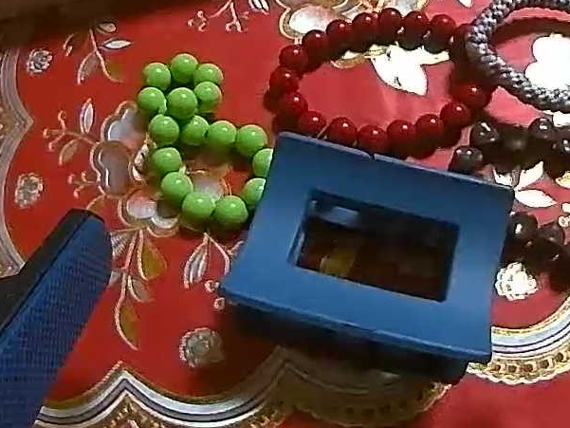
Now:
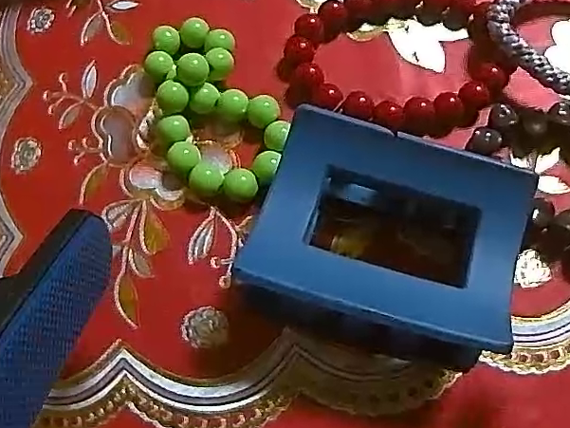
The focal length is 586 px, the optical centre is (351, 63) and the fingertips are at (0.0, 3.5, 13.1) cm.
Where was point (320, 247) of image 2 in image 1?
[307, 267]
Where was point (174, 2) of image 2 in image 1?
[165, 39]
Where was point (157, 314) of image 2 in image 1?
[156, 336]
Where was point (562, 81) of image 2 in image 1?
[541, 96]
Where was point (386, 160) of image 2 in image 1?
[367, 182]
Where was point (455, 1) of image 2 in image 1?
[435, 25]
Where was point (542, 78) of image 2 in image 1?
[522, 95]
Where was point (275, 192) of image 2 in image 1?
[260, 216]
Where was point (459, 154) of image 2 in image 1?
[438, 173]
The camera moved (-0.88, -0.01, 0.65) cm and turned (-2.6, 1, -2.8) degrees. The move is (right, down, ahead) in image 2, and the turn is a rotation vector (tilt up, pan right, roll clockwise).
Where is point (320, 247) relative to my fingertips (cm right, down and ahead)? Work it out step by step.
Same point in image 1: (307, 267)
Lens distortion: small
Corrected for the turn = (307, 267) rotated by (2.6, -1, 2.8) degrees = (288, 235)
Disparity in x = 288 - 320 = -32 px
Pixels from centre = 288 - 351 = -63 px
Depth = (focal length × move right - pixels from centre × move ahead) / disparity = (586 × (-0.88) - (-63) × 0.65) / (-32) = (-515.68 - (-40.95)) / (-32) = -474.73 / (-32) = 14.8 cm
Right of the camera ≈ -0.8 cm
Down from the camera ≈ 4.8 cm
Offset = (right, down, depth) - fingertips = (-0.8, 4.8, 14.8) - (0.0, 3.5, 13.1) = (-0.8, 1.3, 1.7) cm
If I closed now, would that point be between the fingertips? maybe
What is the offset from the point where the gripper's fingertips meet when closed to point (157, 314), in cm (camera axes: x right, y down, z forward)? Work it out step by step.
Same point in image 1: (156, 336)
Lens distortion: too large to triangulate
Estimated depth ≈ 13.9 cm
Right of the camera ≈ -5.1 cm
Down from the camera ≈ 6.6 cm
Offset = (right, down, depth) - fingertips = (-5.1, 6.6, 13.9) - (0.0, 3.5, 13.1) = (-5.1, 3.1, 0.8) cm
If I closed now, would that point be between the fingertips? no
